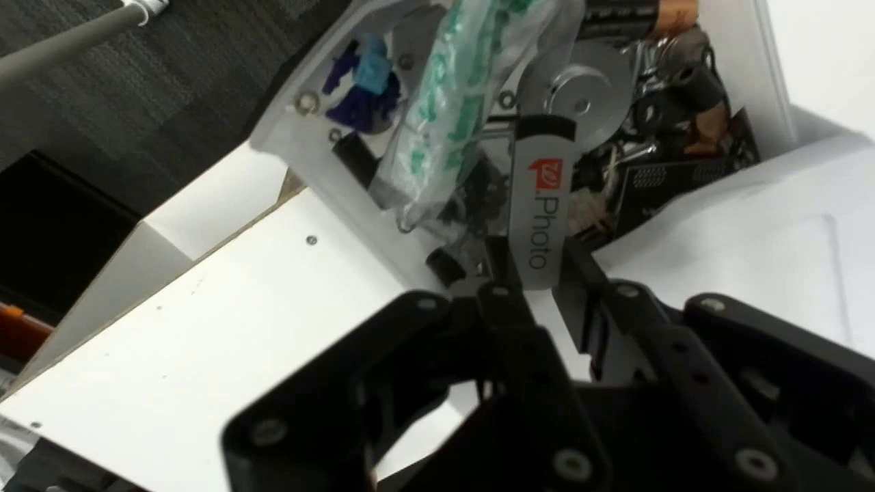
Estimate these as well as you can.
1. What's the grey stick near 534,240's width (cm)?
1.9cm.
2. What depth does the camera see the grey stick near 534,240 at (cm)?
16.0cm.
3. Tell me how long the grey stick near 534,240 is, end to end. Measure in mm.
55mm.
